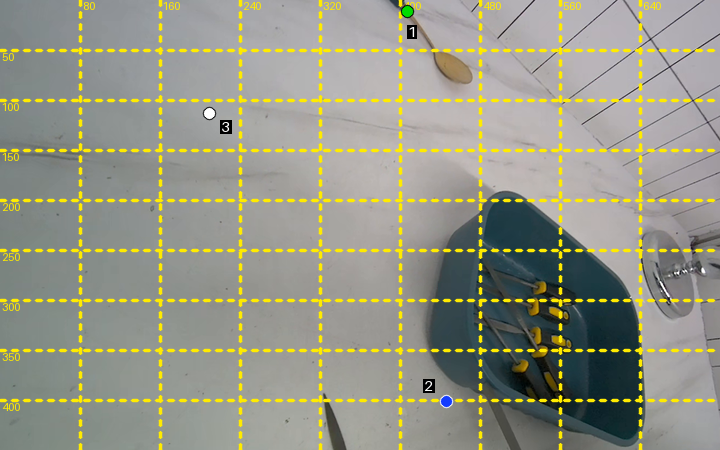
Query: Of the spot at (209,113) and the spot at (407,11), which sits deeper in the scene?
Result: The spot at (407,11)
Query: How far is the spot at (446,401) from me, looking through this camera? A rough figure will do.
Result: 0.28 m
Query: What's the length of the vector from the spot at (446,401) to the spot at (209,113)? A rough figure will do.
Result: 0.26 m
